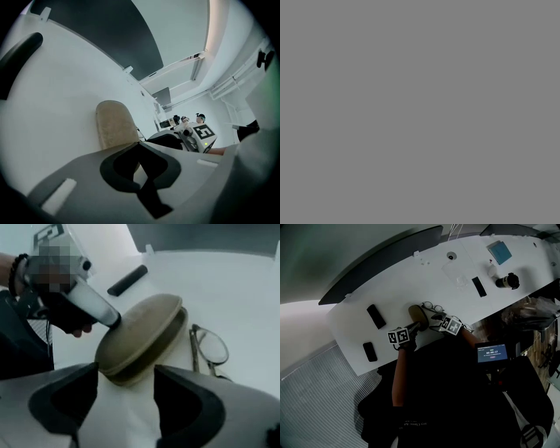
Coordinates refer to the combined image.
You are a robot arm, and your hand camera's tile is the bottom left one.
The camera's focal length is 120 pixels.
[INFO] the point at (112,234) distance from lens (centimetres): 61
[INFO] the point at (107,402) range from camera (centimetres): 18
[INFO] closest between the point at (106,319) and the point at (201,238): point at (106,319)
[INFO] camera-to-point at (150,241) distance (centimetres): 45
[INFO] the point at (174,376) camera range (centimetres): 8
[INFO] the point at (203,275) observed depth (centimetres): 27
